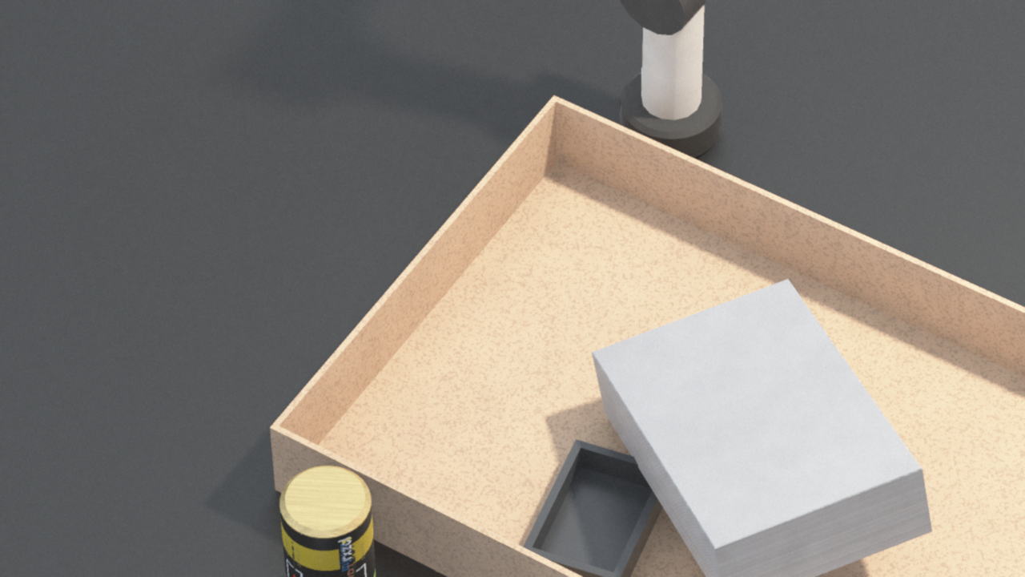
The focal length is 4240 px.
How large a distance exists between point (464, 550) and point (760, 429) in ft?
0.772

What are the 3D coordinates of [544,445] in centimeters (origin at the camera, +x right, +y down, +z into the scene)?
(2.4, 12.0, 323.8)

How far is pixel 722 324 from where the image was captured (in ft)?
10.529

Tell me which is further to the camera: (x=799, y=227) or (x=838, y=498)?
(x=799, y=227)

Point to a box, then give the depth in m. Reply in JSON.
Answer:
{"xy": [761, 440], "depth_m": 3.098}

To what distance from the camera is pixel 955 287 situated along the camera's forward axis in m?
3.250

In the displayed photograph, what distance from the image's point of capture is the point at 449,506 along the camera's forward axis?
3200 mm

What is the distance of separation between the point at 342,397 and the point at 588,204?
0.948ft

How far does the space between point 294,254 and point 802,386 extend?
0.465 m

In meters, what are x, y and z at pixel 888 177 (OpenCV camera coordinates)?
(0.303, -0.089, 3.418)

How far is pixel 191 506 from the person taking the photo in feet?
10.522

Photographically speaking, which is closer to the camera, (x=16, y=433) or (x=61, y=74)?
(x=16, y=433)

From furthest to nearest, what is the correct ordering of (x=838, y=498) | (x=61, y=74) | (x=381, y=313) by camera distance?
1. (x=61, y=74)
2. (x=381, y=313)
3. (x=838, y=498)

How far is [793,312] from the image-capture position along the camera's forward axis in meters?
3.205

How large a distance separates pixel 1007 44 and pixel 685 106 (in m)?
0.297

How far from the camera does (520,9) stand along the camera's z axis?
354.7 centimetres

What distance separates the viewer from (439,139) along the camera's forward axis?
3452 millimetres

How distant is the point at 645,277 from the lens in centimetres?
334.8
